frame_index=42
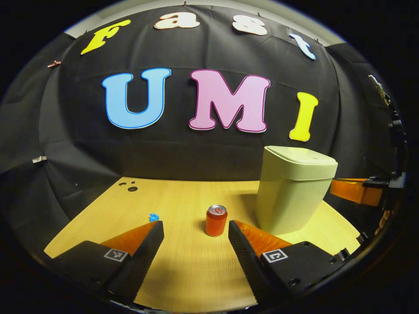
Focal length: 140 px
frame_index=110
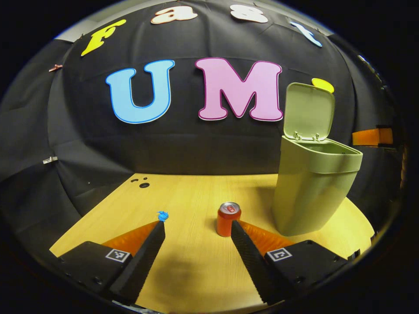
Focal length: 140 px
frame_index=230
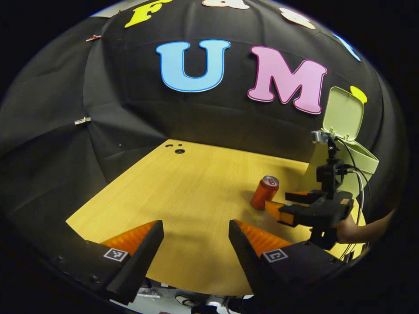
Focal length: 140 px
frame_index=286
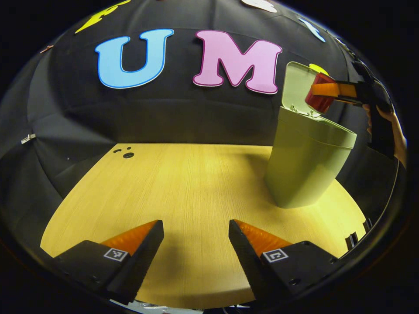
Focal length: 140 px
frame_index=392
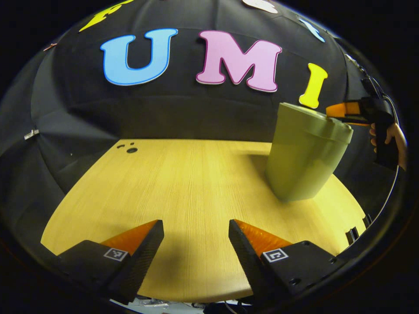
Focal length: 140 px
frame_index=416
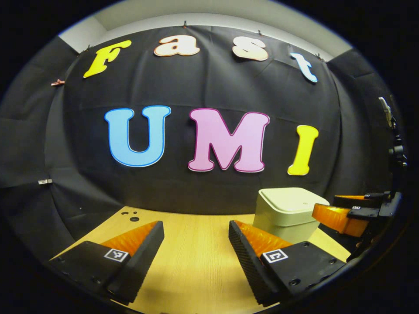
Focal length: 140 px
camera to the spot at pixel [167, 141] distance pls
About 24.0 inches.

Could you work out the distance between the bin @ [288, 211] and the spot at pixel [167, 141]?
About 21.9 inches.

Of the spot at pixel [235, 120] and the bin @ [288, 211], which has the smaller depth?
The bin @ [288, 211].

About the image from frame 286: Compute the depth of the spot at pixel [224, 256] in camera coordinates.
About 8.8 inches.

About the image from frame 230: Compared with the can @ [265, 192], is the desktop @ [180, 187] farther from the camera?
Yes.

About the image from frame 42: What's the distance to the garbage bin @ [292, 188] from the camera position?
About 11.6 inches.

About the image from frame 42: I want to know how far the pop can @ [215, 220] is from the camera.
About 14.3 inches.

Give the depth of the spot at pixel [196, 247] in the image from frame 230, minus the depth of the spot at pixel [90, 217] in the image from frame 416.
-11.6 inches.

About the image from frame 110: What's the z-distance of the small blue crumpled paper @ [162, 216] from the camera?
About 16.6 inches.

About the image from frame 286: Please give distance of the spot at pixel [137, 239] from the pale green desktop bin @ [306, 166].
About 13.8 inches.

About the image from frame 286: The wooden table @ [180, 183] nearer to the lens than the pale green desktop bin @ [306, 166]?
No.

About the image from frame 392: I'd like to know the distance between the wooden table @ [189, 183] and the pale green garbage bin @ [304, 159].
About 13.8 inches.

